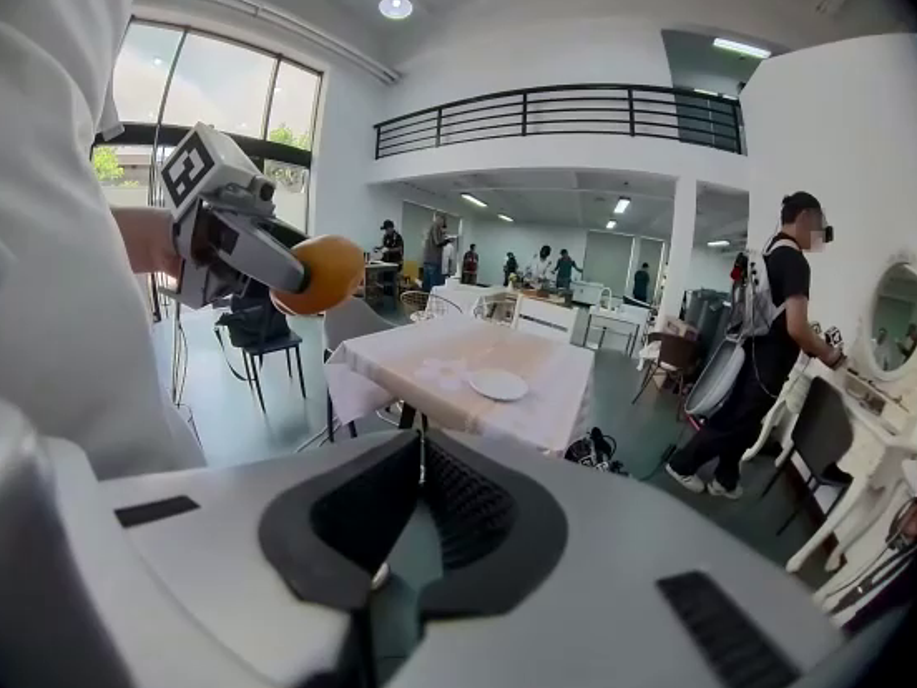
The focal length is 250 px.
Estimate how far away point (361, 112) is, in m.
4.231
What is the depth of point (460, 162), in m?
3.694
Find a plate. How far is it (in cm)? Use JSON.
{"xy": [497, 386], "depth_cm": 60.6}
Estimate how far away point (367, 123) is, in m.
4.436
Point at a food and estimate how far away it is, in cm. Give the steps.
Position in the image: (323, 273)
Opposite edges: (305, 314), (339, 236)
Size in the image = sqrt((339 - 305)**2 + (314 - 236)**2) = 85 px
Real size ~ 7.0 cm
Distance = focal length * real size / size in the image = 250 * 7.0 / 85 = 20.6 cm
